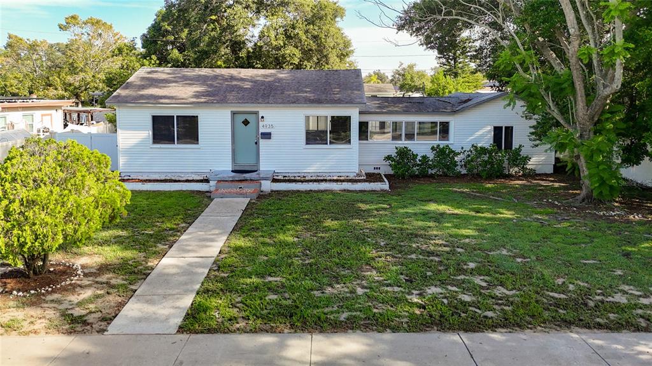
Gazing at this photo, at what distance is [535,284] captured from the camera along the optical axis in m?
6.89

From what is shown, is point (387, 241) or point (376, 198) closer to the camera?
point (387, 241)

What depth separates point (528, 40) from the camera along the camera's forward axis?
13.3 metres

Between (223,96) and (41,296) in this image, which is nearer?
(41,296)

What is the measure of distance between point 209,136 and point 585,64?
1113 centimetres

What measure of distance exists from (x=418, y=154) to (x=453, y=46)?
7443 mm

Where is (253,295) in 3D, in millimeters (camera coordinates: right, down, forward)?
(-910, 1415, 6449)

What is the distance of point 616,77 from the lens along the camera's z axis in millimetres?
11227

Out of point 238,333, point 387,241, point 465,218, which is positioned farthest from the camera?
point 465,218

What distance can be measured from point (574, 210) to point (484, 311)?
25.1 feet

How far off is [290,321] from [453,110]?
1409 cm

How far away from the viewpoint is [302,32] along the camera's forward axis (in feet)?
88.7

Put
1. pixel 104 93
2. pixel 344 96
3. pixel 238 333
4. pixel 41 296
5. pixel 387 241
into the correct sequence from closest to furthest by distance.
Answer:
pixel 238 333
pixel 41 296
pixel 387 241
pixel 344 96
pixel 104 93

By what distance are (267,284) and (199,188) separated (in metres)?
8.73

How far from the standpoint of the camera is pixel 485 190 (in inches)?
608

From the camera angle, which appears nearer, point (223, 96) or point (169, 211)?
point (169, 211)

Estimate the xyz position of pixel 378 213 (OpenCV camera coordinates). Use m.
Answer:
(1.19, 0.70, 11.58)

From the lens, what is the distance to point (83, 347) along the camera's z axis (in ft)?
16.7

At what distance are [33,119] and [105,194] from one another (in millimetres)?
22623

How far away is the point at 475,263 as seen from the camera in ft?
25.7

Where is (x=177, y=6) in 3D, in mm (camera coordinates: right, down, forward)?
(-8328, -9940, 28812)

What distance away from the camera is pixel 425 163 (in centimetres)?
1792

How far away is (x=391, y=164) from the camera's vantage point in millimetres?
17766
